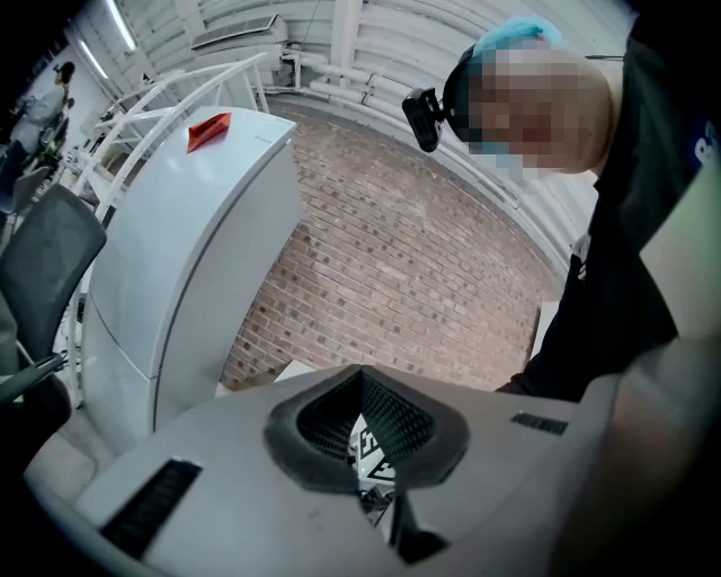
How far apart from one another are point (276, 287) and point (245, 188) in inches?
23.48

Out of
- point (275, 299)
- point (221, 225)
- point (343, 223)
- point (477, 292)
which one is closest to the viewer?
point (221, 225)

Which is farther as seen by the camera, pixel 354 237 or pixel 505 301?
pixel 505 301

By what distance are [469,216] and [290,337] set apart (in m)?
1.516

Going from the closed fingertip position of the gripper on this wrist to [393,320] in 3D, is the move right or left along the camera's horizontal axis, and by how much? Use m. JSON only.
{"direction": "right", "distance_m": 0.184}

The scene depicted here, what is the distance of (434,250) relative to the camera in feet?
3.468

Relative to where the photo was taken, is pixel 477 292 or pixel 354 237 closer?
pixel 354 237

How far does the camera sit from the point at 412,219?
41.74 inches

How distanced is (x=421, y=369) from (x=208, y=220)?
1183mm

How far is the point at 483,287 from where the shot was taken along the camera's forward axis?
3.598ft

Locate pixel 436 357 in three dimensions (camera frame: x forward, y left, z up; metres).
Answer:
(0.975, -0.480, -0.454)

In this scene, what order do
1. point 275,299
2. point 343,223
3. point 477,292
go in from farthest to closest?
point 477,292 → point 343,223 → point 275,299

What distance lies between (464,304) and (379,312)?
0.612 meters

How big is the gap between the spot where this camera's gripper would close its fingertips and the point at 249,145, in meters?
0.583

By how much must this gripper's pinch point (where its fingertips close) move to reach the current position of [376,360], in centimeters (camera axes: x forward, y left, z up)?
(80.8, -8.5, -36.9)

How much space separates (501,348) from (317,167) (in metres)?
1.920

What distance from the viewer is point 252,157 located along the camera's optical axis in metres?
0.339

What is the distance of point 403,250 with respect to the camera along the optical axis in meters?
1.020

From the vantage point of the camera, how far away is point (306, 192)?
3.175 feet

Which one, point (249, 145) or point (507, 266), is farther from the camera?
point (507, 266)

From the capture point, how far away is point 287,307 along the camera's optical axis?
0.880 meters

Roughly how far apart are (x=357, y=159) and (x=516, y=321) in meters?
1.809

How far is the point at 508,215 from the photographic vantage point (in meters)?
1.267

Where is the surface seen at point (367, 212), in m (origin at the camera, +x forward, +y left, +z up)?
(1.013, -0.046, 0.460)

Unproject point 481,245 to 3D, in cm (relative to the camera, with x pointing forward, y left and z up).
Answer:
(114.1, -94.0, 31.8)

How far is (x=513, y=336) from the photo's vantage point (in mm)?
1106

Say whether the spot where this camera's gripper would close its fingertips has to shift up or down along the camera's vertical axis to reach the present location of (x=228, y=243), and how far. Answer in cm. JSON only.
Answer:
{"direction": "up", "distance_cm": 17.9}
